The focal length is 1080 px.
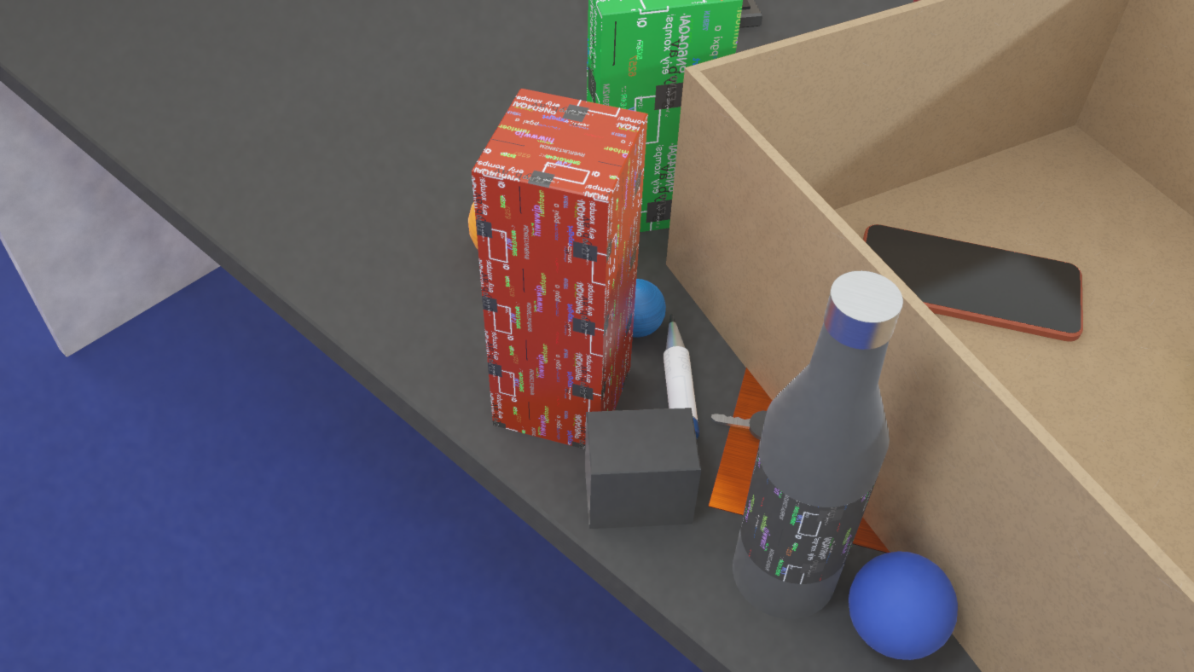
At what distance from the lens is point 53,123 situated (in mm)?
926

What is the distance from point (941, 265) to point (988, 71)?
0.502ft

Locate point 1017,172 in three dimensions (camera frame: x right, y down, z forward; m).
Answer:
(0.339, -0.131, 0.868)

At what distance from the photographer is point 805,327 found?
2.092ft

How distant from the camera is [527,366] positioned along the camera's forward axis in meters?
0.636

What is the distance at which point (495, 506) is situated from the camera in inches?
53.50

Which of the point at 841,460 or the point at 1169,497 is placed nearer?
the point at 841,460

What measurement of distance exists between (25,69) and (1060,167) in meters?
0.881

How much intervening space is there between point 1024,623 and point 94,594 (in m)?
1.097

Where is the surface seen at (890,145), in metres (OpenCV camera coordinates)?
(0.221, -0.143, 0.810)

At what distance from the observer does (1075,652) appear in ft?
1.669

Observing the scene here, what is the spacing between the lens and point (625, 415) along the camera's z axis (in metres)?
0.626

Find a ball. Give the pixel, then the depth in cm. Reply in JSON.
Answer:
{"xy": [903, 605], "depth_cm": 55.5}

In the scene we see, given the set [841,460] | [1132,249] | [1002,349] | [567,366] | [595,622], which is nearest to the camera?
[841,460]

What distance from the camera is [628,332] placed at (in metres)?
0.679

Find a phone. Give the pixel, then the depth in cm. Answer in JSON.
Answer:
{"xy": [985, 282], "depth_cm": 77.2}

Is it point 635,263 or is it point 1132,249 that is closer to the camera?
point 635,263

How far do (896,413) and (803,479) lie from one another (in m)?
0.098

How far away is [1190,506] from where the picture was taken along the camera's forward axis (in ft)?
2.161
